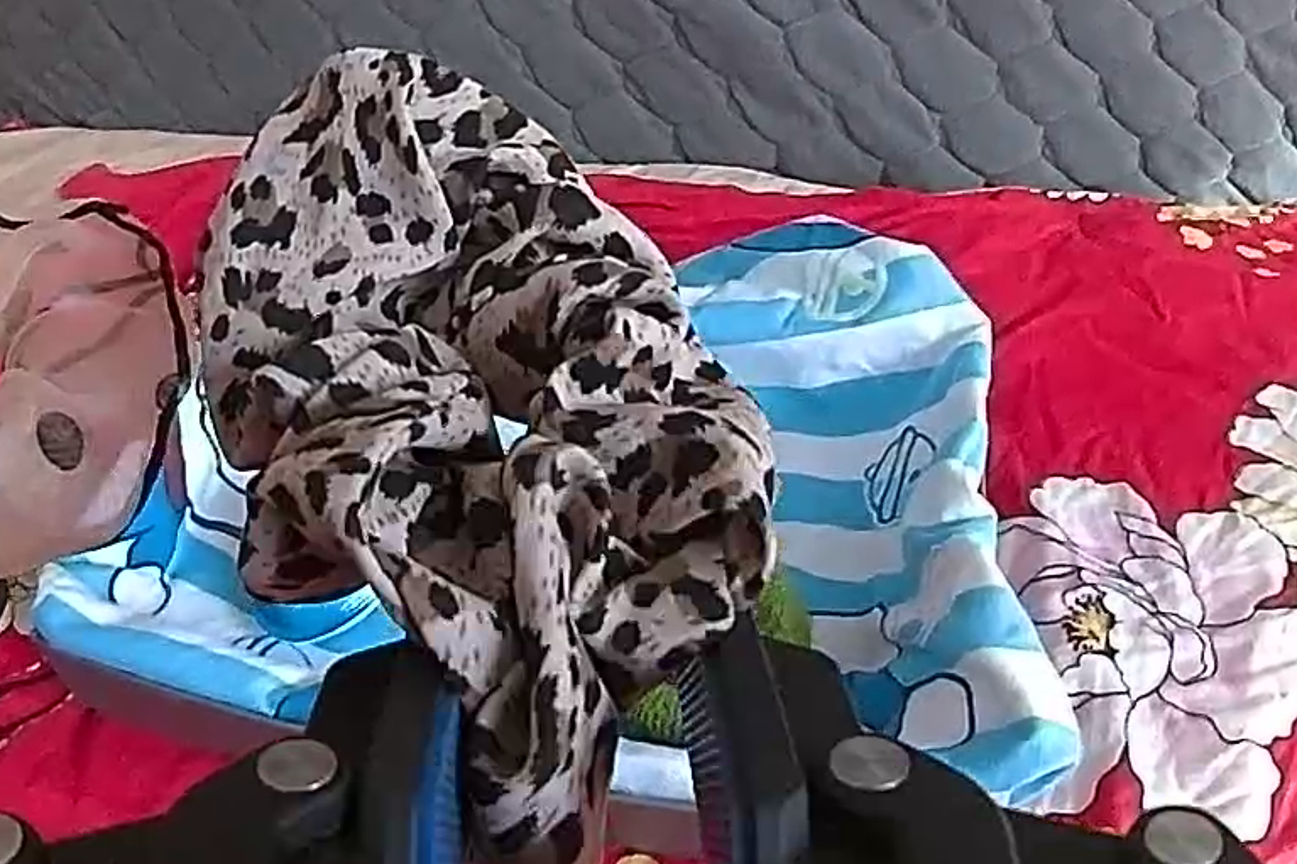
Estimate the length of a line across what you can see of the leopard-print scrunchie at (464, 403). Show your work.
Actual size ~ 5.8 cm
Edge pixels: (297, 603), (679, 293)
Size in pixels = sqrt((679 - 297)**2 + (603 - 293)**2) = 492 px
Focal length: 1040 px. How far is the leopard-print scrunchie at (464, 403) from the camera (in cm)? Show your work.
Depth = focal length * actual size / size in pixels = 1040 * 5.8 / 492 = 12.3 cm
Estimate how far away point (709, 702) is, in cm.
8.7
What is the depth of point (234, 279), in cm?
13.4
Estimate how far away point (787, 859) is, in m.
0.070
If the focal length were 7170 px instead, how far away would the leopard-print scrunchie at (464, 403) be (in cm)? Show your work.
Depth = focal length * actual size / size in pixels = 7170 * 5.8 / 492 = 84.5 cm
